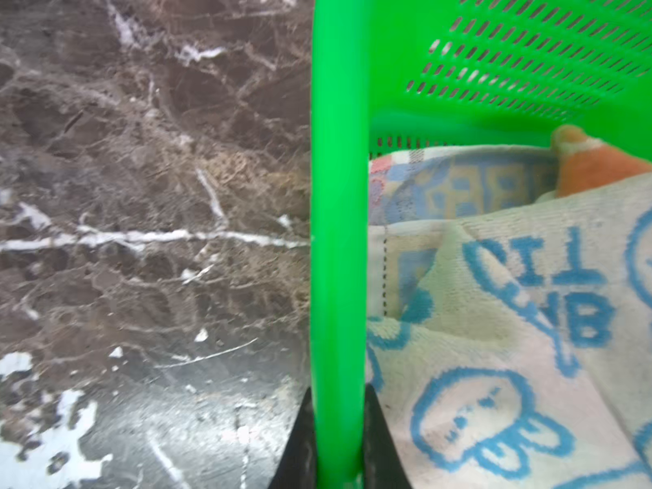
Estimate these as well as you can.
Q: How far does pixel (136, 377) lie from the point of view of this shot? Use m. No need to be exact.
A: approximately 0.18 metres
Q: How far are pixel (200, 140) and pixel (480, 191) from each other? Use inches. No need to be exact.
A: approximately 7 inches
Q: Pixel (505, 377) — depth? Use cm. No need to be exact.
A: approximately 11 centimetres
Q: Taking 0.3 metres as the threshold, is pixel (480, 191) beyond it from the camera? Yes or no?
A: no
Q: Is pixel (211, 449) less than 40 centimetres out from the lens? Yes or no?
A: yes
